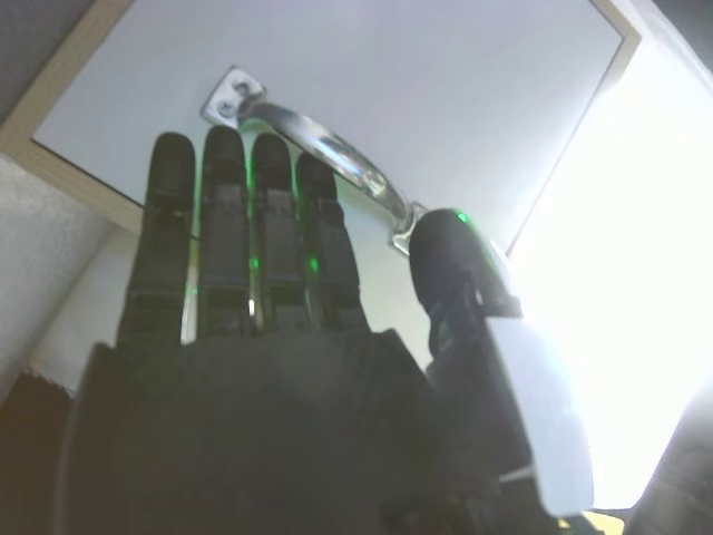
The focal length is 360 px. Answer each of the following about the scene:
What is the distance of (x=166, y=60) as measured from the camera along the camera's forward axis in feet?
0.562

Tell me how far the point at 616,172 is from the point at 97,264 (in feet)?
2.039

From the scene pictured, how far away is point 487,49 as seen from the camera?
210 mm

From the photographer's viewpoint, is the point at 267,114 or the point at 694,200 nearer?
the point at 267,114

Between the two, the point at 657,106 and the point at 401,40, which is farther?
the point at 657,106

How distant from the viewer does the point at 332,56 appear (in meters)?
0.190

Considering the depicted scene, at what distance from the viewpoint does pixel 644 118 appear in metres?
0.456

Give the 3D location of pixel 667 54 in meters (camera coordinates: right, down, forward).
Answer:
(0.427, -0.322, 0.456)

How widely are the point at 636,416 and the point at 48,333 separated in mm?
740

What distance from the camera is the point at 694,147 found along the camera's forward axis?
47.8cm

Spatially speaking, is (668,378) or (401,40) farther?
(668,378)

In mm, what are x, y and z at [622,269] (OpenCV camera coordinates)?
(357, -25, 468)

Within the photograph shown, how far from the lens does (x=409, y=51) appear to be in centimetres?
20.0

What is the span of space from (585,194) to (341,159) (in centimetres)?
40.6

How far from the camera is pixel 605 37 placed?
0.227m

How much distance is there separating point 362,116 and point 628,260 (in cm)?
45.9

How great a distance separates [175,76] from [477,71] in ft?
0.557

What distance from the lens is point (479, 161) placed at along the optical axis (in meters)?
0.215

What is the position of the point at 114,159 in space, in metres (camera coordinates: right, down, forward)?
(-0.120, -0.063, 0.169)

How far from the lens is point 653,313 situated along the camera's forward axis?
0.484 meters

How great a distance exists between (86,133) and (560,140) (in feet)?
0.892
